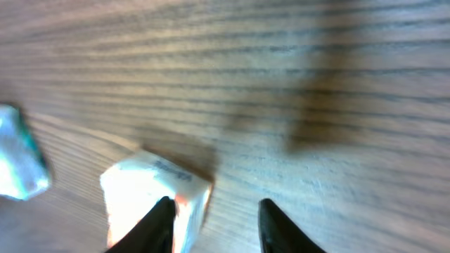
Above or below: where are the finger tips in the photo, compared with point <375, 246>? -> Above.
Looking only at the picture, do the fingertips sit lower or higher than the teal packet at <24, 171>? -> Lower.
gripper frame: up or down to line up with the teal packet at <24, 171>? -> Down.
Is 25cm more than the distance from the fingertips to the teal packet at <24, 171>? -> Yes.
